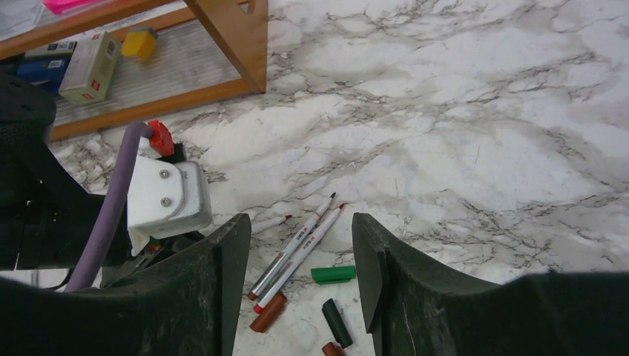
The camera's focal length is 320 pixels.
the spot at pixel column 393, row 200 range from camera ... 31.7 cm
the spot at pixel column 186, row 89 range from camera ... 46.1 cm
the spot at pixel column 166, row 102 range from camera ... 43.1 cm
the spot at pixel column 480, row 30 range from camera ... 35.9 cm
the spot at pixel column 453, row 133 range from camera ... 32.4 cm
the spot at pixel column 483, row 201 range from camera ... 29.3 cm
